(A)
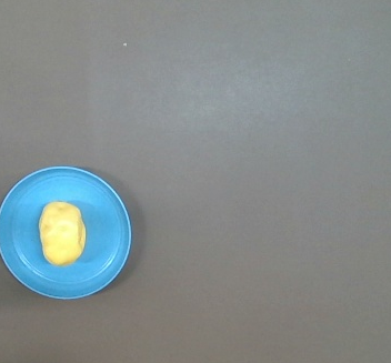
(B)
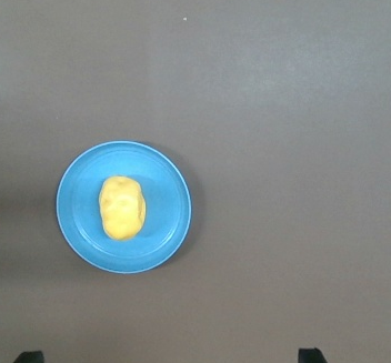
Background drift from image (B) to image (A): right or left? left
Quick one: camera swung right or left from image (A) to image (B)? left
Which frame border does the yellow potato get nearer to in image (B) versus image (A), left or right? right
